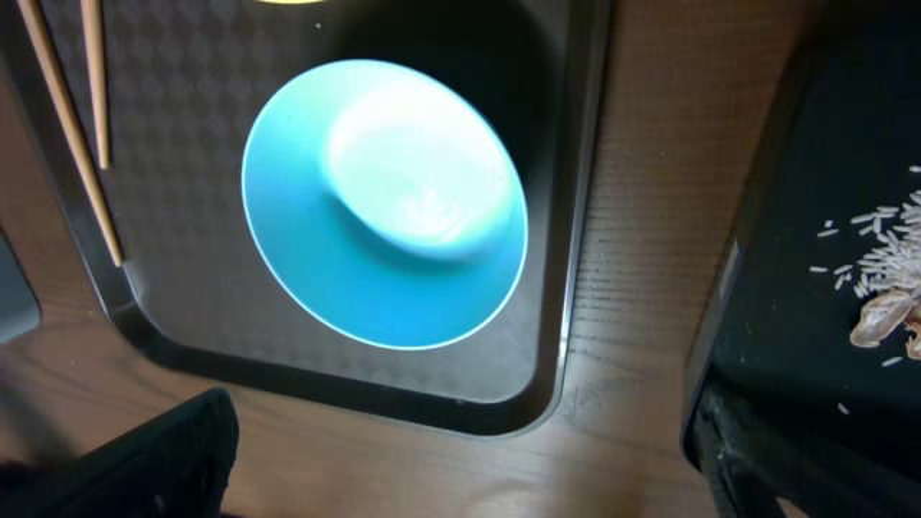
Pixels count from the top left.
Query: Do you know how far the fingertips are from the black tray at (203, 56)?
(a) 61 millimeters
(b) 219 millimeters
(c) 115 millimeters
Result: b
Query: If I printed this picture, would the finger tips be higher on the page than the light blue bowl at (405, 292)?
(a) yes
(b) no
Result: b
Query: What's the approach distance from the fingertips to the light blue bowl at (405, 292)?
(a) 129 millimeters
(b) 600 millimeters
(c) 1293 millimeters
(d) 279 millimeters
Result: a
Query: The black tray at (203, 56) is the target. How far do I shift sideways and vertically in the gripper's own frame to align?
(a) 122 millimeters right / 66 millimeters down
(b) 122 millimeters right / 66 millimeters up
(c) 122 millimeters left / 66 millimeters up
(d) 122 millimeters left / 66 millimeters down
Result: c
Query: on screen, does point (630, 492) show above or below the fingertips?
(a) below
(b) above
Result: a
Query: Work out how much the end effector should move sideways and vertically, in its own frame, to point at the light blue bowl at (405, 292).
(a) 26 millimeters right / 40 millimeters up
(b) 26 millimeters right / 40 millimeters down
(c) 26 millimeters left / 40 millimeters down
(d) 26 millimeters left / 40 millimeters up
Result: c
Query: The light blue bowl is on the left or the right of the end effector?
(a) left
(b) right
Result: a
